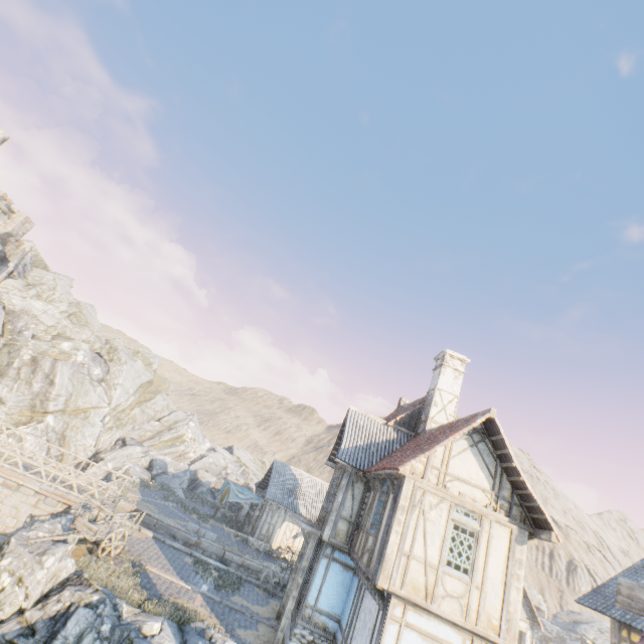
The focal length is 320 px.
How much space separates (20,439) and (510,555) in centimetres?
3837

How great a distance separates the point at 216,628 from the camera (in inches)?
446

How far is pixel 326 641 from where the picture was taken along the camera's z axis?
40.3 ft

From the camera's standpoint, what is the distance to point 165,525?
20766 mm

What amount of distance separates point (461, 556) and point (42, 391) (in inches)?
1518

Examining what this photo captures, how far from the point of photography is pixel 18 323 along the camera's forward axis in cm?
3209

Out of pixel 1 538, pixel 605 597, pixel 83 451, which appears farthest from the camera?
pixel 83 451

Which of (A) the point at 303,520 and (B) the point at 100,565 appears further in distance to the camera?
(A) the point at 303,520

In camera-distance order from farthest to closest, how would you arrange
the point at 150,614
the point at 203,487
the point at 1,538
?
the point at 203,487
the point at 1,538
the point at 150,614

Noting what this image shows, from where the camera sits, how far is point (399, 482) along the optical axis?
34.7 feet

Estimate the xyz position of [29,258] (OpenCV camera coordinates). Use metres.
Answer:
(-31.94, -6.98, 35.19)

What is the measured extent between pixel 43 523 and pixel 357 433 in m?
13.4

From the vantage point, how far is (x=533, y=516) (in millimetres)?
10141

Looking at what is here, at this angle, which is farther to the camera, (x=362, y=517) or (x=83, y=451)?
(x=83, y=451)

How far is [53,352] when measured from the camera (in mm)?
34000

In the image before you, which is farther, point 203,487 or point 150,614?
point 203,487

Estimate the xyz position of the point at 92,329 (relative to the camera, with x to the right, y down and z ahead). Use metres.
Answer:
(-28.74, 0.94, 40.25)

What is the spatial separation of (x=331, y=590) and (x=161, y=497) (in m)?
20.2

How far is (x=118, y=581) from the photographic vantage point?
11.7 m

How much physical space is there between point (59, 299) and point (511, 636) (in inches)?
1793

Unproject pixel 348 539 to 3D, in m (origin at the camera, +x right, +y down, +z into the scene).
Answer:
(1.11, 9.08, 13.41)

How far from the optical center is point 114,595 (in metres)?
10.8

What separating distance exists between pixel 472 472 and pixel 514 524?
1.83m
